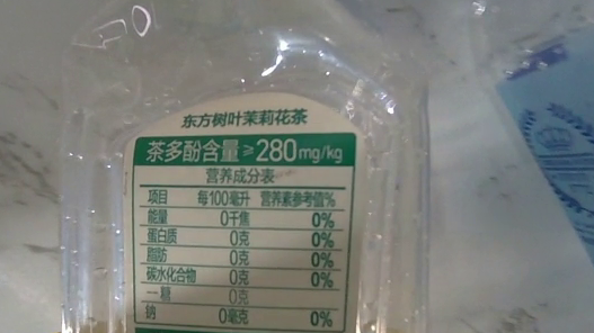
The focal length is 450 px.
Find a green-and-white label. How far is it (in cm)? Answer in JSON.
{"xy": [242, 246], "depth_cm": 5.9}
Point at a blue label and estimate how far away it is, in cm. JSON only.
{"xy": [552, 95], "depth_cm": 9.1}
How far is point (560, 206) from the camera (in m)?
0.119
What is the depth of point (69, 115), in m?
0.122
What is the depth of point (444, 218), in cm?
11.9
